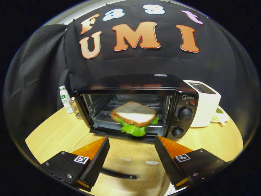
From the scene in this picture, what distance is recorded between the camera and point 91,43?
24.07 inches

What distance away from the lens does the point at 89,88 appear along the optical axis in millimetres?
219

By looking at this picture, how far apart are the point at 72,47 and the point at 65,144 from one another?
1026 millimetres

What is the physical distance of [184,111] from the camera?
0.161 m

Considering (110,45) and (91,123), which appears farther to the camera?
(110,45)

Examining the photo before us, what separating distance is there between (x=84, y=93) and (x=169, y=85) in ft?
0.709

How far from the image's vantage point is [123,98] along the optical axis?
1.452 feet

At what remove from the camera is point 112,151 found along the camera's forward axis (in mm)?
220

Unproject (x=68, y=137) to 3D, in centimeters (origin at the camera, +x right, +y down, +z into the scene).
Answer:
(-26.0, 18.7, 26.8)

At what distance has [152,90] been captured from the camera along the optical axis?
169 millimetres

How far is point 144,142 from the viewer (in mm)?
245

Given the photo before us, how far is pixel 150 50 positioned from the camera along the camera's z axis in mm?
534

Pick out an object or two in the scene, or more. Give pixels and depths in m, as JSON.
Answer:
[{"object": "sandwich", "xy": [134, 117], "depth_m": 0.218}, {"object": "toaster oven", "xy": [185, 95], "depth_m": 0.150}]

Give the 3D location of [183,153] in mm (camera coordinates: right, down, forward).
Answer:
(62, 74, 70)

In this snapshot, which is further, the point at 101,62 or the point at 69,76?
the point at 69,76

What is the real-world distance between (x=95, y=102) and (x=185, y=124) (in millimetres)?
293

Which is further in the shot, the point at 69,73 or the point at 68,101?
the point at 69,73

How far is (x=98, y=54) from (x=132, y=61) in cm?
31.6
